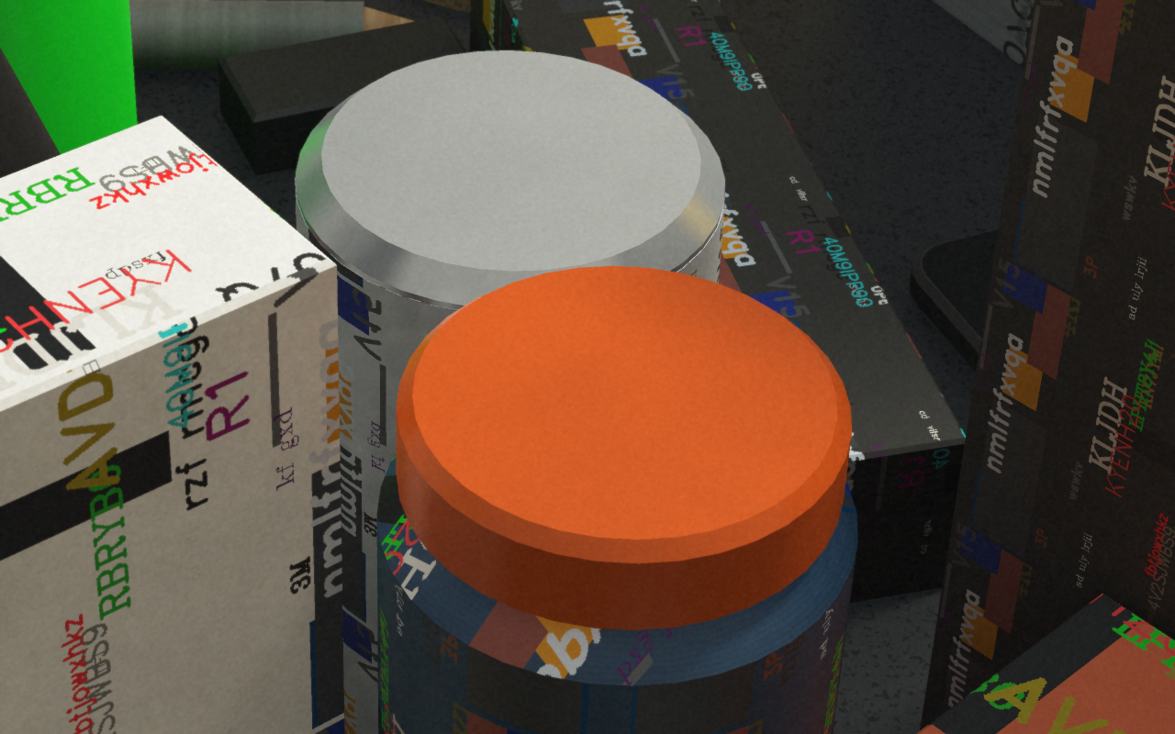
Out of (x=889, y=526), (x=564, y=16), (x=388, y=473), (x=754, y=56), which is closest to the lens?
(x=388, y=473)

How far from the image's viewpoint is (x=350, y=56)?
0.670m

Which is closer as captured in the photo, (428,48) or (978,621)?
(978,621)

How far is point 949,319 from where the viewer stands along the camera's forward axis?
0.620 m

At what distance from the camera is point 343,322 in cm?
45.3

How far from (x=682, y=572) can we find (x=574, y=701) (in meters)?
0.023

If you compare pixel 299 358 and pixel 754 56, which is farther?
pixel 754 56

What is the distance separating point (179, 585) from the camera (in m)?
0.356

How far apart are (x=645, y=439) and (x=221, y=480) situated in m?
0.054

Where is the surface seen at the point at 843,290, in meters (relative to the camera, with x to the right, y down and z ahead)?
(0.049, -0.015, 0.576)

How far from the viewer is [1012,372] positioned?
1.499 ft

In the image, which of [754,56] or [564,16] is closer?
[564,16]

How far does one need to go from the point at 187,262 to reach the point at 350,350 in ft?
0.372

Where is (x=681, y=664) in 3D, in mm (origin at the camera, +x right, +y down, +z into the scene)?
(11, 36, 368)

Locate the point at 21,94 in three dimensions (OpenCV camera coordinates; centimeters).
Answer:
(-7.7, -3.7, 40.9)

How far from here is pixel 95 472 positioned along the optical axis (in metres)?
0.337

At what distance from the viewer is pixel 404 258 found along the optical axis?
17.36 inches

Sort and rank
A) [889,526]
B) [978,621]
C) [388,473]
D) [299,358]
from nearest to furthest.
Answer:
[299,358] → [388,473] → [978,621] → [889,526]

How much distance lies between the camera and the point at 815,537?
372 mm

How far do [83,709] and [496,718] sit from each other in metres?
0.052

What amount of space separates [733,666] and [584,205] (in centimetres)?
10.4

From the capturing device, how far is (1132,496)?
451 mm

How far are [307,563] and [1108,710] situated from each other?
0.443 feet
